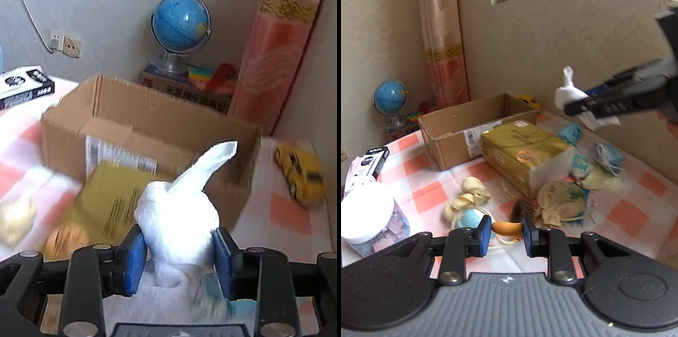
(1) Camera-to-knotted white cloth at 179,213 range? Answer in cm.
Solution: 13.4 cm
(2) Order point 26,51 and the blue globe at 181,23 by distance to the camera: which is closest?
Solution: the blue globe at 181,23
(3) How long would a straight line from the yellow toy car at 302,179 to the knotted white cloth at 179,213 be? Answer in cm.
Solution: 32.2 cm
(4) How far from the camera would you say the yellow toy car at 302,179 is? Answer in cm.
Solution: 40.9 cm
